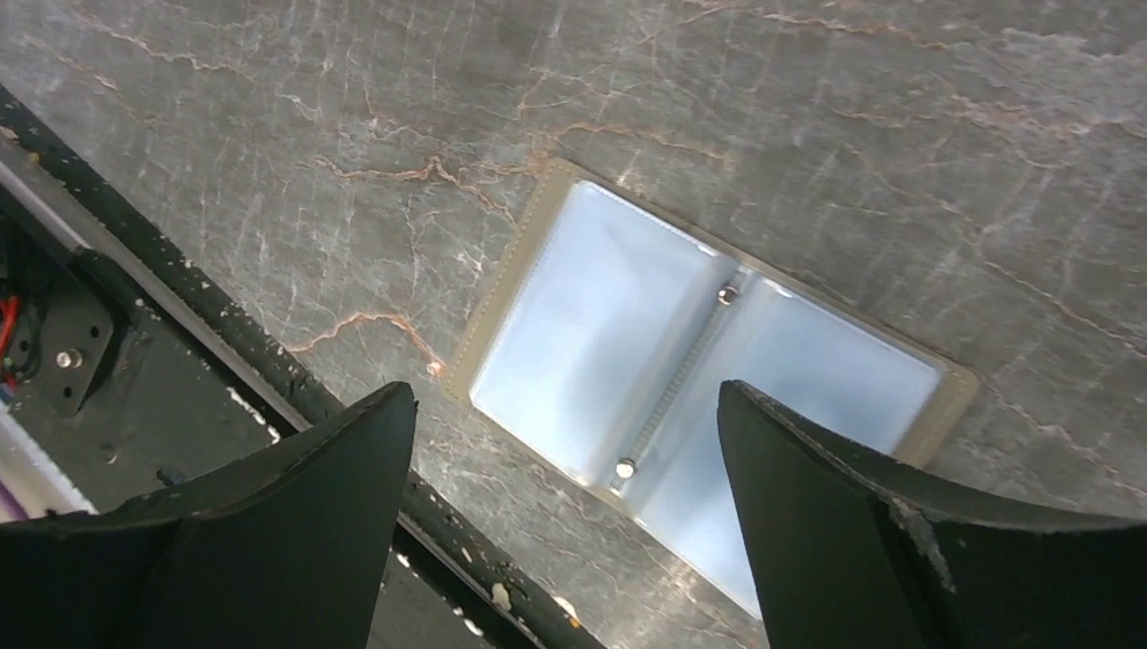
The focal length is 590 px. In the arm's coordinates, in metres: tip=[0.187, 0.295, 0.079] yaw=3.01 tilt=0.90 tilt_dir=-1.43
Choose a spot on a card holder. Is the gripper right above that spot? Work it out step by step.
Card holder: at (630, 314)
Spot straight below the gripper: (622, 370)
Gap right in the picture ≈ 0.003 m
Gap up in the picture ≈ 0.020 m
Picture right, in the arm's axes = (cos(yaw), sin(yaw)) = (cos(3.01), sin(3.01)) = (-0.991, 0.131)
Picture up, in the arm's axes = (-sin(yaw), cos(yaw)) = (-0.131, -0.991)
Move = gap right · picture right + gap up · picture up = 0.003 · (-0.991, 0.131) + 0.020 · (-0.131, -0.991) = (-0.006, -0.019) m
Target = tip + move = (0.187, 0.295) + (-0.006, -0.019) = (0.181, 0.276) m
Distance to move = √((-0.006)² + (-0.019)²) = 0.01992 m
Lined up (within 0.02 m)? 0.01992 < 0.02, so yes
